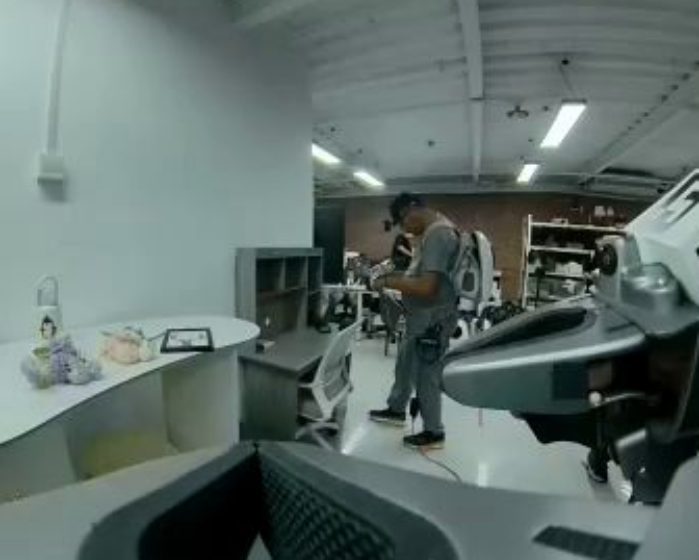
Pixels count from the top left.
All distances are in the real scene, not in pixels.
The Euclidean distance from pixel (371, 215) to pixel (57, 246) measures 497.2 cm.
The distance between the lens and pixel (358, 98) is 308.5 cm.
Taking depth into account, pixel (157, 182) and pixel (358, 98) are 261.9 cm apart.
From the viewpoint of this photo, pixel (371, 215) is 543.0 cm away.
Depth comparison of pixel (100, 146) and pixel (494, 431): the farther is pixel (494, 431).
Relative to the camera, pixel (152, 96) sits at a depth of 105.3 cm.
When pixel (57, 246) and pixel (157, 182) are compared by distance to the camera, the closer is pixel (57, 246).
